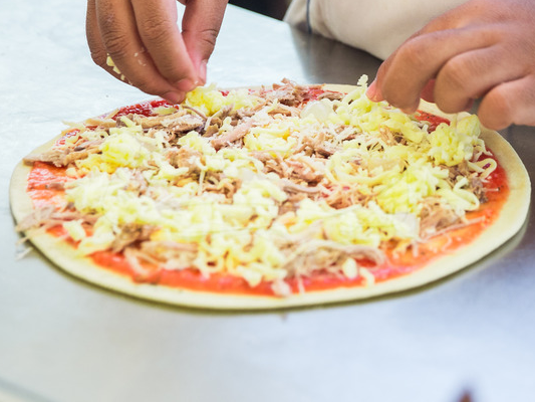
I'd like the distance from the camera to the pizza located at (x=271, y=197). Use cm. Close to 63.8 cm.
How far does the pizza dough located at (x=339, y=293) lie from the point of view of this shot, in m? 0.572 m.
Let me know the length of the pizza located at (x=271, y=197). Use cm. Around 32.0 cm, longest side.
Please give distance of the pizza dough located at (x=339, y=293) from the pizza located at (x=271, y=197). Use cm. Looks like 9.3 cm.
